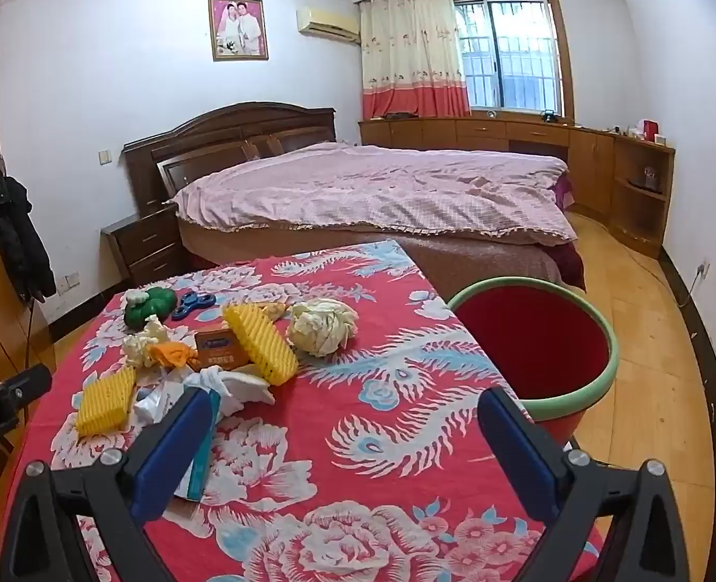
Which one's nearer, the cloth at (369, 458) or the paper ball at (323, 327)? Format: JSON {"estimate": "cloth"}
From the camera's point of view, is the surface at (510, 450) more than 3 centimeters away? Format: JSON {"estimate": true}
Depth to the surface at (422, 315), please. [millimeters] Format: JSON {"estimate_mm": 364}
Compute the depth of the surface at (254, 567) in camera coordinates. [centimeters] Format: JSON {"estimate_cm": 13.6}
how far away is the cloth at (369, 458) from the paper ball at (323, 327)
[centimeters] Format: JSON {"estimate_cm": 13.3}
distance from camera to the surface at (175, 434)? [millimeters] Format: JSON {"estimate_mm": 75}
